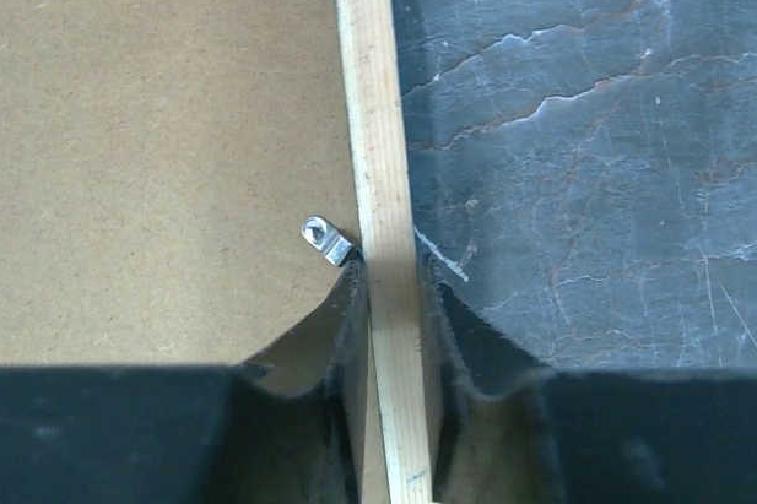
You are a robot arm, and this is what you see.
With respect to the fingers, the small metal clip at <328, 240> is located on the left.
